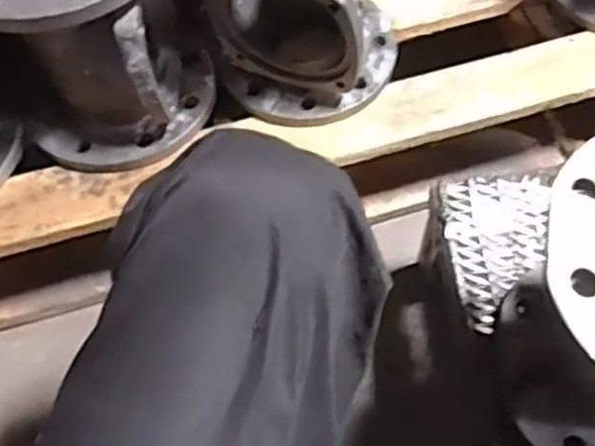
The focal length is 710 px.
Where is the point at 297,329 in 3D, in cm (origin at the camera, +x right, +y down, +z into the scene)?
(0.1, 5.7, 39.7)

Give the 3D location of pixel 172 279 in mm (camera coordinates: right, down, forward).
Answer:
(-61, 28, 375)

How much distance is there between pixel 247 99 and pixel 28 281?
0.337 metres

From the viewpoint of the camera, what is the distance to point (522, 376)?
21.97 inches

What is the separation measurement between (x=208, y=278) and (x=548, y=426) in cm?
32.4

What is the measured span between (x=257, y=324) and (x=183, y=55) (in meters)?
0.477

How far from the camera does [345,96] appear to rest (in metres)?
0.745

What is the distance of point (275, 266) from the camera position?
38.3cm

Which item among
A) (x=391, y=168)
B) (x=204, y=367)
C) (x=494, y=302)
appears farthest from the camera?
(x=391, y=168)

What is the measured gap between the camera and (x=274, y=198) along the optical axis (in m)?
0.383

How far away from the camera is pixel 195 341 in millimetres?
374

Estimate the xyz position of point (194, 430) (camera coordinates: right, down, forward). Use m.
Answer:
(-0.048, 0.101, 0.369)

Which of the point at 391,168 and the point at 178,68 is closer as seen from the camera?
the point at 178,68

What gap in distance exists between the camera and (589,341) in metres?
0.373

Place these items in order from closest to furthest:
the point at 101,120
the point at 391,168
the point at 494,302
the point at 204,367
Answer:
the point at 204,367 → the point at 494,302 → the point at 101,120 → the point at 391,168

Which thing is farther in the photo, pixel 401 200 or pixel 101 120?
pixel 401 200

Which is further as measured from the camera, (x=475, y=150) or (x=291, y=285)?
(x=475, y=150)

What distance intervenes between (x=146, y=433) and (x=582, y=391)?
1.137 feet

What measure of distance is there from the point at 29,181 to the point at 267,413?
1.526ft

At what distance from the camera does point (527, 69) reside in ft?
2.507

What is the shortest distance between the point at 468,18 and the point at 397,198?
23.7 centimetres

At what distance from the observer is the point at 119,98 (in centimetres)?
72.7

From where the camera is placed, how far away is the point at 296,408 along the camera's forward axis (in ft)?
1.351
